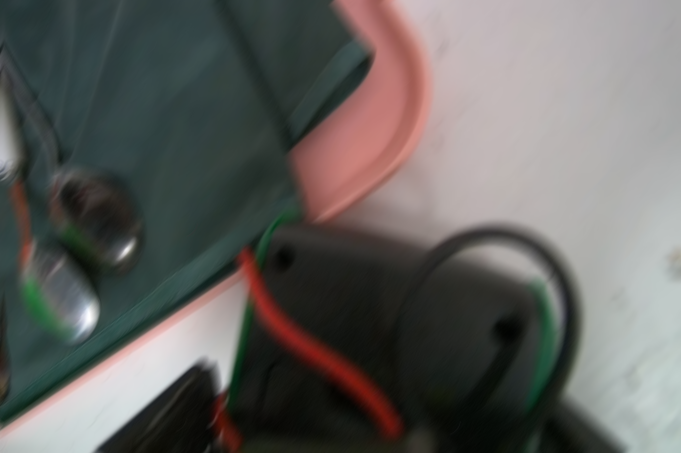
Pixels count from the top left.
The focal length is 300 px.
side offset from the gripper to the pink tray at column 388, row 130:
right by 11 millimeters
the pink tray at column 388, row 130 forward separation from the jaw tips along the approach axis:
49 millimeters
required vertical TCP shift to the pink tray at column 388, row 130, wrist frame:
up by 63 millimeters
